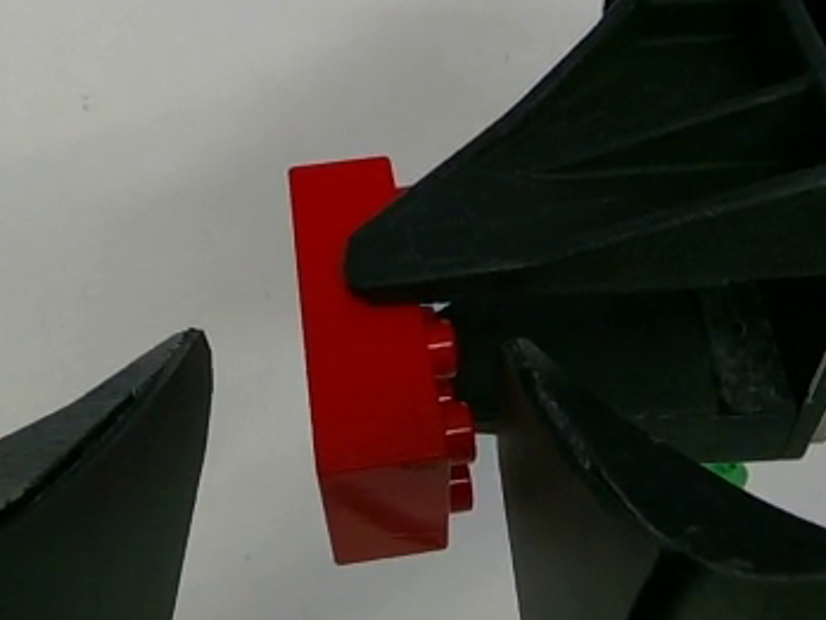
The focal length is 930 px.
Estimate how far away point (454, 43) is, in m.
0.577
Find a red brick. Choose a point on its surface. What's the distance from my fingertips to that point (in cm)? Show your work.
Where the fingertips would meet: at (349, 351), depth ≈ 14.9 cm
Red brick: at (380, 378), depth ≈ 13.9 cm
Forward = object depth - fingertip depth = 13.9 - 14.9 = -1.0 cm
Right of the fingertips ≈ 0.5 cm
Down from the fingertips ≈ 0.3 cm
Total distance = √(forward² + right² + down²) = √((-1.0)² + 0.5² + 0.3²) = 1.2 cm
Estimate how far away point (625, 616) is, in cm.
7.1
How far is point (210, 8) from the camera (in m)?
0.516
